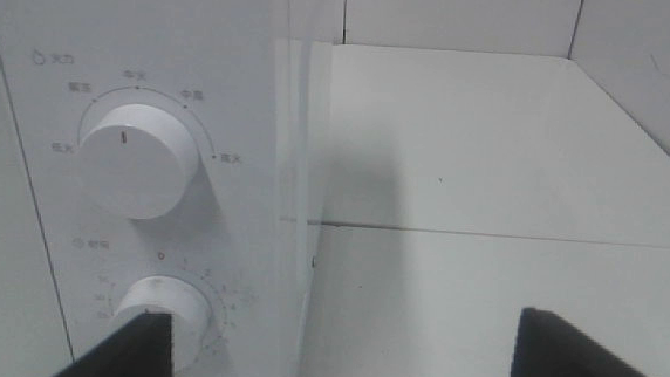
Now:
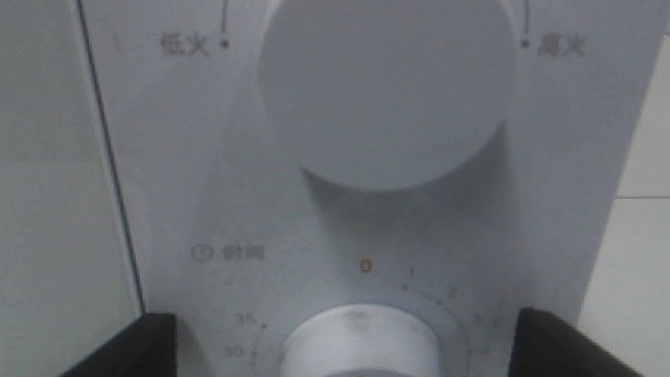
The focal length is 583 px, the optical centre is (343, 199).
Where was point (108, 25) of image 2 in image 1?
[22, 137]
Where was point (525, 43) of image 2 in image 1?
[213, 157]
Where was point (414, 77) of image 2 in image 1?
[142, 173]
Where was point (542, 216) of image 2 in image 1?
[241, 237]
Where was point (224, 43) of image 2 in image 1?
[75, 148]
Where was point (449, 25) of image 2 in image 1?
[153, 153]
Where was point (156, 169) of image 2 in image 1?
[46, 202]
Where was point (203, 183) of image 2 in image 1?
[69, 210]
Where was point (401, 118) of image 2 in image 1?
[140, 189]
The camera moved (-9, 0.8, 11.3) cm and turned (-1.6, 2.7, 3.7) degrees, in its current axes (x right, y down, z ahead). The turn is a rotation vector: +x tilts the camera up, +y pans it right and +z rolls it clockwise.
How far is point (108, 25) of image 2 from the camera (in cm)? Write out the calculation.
Same point in image 1: (22, 137)
Lens distortion: small
Corrected for the turn = (22, 137) rotated by (1.6, -2.7, -3.7) degrees = (-20, 141)
Parallax in x = -20 − 108 = -128 px
Pixels from centre = -20 − 343 = -363 px
Depth = (focal length × move right − pixels from centre × move ahead) ÷ parallax = (583 × (-9) − (-363) × 11.3) ÷ (-128) = (-5247 − (-4101.9)) ÷ (-128) = -1145.1 ÷ (-128) = 8.9 cm
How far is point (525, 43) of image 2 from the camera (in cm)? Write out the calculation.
Same point in image 1: (213, 157)
Lens distortion: small
Corrected for the turn = (213, 157) rotated by (1.6, -2.7, -3.7) degrees = (181, 150)
Parallax in x = 181 − 525 = -344 px
Pixels from centre = 181 − 343 = -162 px
Depth = (focal length × move right − pixels from centre × move ahead) ÷ parallax = (583 × (-9) − (-162) × 11.3) ÷ (-344) = (-5247 − (-1830.6)) ÷ (-344) = -3416.4 ÷ (-344) = 9.9 cm
